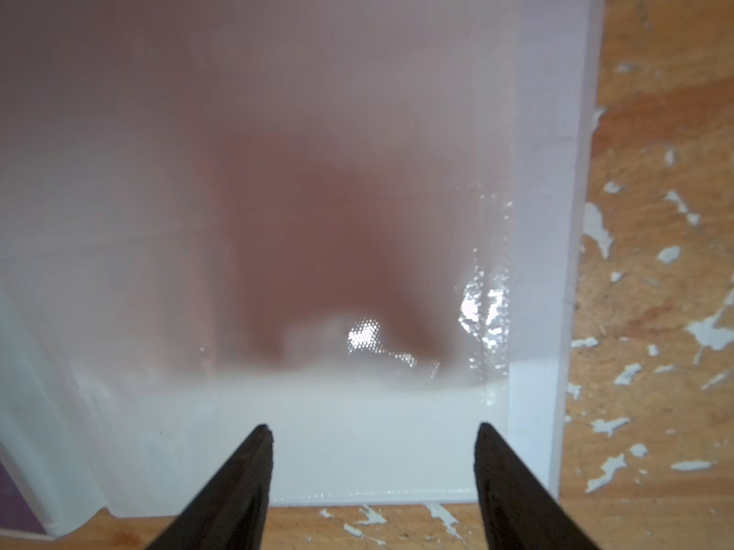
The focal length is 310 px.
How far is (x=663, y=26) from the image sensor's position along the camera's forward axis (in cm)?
8.1

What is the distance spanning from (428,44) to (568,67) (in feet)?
0.130

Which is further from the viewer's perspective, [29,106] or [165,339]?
[165,339]

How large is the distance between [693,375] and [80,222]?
0.225 m

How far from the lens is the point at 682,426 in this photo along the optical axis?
123 millimetres

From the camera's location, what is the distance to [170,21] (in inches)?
3.32

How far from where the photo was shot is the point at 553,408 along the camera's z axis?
122 mm

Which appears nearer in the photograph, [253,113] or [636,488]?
[253,113]

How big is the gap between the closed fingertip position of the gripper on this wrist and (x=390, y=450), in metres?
0.045

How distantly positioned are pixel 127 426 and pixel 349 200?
0.137 m

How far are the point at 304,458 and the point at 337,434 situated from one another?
2.0cm

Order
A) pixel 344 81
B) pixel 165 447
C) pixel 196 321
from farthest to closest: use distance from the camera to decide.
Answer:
pixel 165 447, pixel 196 321, pixel 344 81

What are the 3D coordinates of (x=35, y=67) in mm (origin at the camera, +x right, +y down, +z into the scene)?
(-97, -57, 89)

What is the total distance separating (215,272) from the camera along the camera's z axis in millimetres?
110

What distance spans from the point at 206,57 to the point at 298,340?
90mm

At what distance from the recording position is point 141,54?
0.087 meters

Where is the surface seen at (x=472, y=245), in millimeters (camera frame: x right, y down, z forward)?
(35, -9, 102)

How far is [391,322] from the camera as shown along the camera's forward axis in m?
0.113

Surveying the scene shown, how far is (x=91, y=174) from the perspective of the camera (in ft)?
0.323

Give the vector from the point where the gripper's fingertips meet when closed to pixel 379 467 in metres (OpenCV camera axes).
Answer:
(0.005, 0.031, 0.041)

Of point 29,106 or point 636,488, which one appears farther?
point 636,488

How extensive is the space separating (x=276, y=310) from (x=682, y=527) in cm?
20.3

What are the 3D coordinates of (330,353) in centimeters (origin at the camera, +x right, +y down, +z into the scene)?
(-1.4, 2.8, 11.9)

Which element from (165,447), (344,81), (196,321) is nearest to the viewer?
(344,81)

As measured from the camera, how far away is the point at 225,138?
0.094m

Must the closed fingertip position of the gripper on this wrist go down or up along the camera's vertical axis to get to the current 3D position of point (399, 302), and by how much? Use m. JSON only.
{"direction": "up", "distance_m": 0.040}

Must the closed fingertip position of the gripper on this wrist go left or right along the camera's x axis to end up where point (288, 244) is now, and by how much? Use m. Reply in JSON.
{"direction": "left", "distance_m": 0.027}
